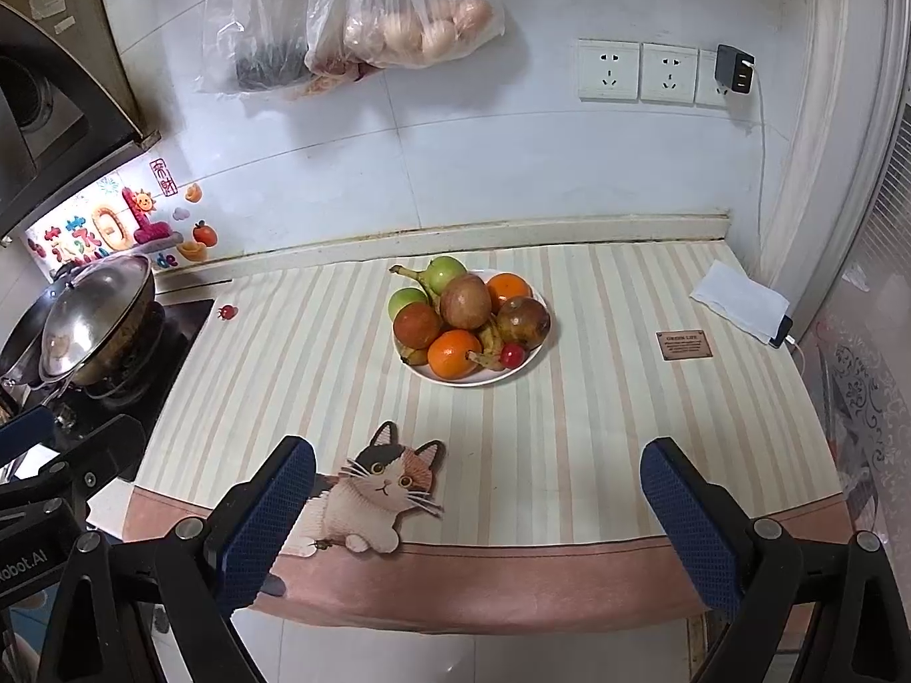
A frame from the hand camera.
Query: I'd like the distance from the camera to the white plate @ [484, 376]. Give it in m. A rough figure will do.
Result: Estimated at 0.50m.
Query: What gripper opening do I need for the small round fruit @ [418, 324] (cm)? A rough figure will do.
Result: My estimate is 5cm.
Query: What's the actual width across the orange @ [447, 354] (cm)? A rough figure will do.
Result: Maybe 6cm.
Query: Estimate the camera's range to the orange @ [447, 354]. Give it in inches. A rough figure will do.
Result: 19in or so.
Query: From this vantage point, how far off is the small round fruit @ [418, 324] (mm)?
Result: Roughly 477mm.
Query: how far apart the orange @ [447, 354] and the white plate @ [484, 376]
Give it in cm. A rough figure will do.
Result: Somewhere around 6cm.
